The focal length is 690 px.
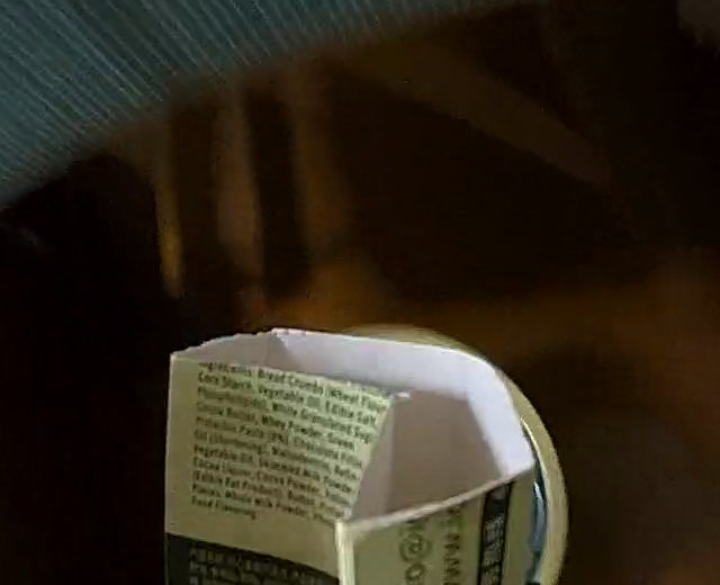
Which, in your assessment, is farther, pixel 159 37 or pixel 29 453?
pixel 29 453

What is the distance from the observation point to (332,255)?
76.1 centimetres

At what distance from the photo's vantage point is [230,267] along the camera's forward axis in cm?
80.3

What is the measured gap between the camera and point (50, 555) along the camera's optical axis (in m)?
0.623

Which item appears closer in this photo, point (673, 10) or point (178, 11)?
point (178, 11)

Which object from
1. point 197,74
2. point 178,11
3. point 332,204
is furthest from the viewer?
point 332,204

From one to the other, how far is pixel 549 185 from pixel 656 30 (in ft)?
0.797

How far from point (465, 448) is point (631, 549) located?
0.530 meters

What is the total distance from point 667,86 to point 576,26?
133mm

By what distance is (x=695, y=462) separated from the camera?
1.851 ft

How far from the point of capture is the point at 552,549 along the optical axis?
14.70 inches

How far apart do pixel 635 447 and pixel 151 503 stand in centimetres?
52.8

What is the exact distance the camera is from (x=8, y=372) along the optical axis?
25.78 inches

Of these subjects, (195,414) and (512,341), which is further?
(512,341)

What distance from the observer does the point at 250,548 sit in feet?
0.426

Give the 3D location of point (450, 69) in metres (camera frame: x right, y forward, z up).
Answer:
(0.054, 0.425, 0.145)

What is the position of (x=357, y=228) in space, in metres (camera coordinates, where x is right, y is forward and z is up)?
(-0.004, 0.761, 0.070)

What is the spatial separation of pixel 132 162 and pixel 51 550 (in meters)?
0.519

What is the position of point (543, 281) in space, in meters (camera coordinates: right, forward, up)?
(0.180, 0.667, 0.013)

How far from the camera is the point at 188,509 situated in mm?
133

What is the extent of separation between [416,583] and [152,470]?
0.732 m

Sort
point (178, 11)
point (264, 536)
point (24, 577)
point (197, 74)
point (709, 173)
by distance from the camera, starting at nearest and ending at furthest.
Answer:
point (264, 536) → point (178, 11) → point (197, 74) → point (24, 577) → point (709, 173)

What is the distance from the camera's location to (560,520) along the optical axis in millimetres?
379
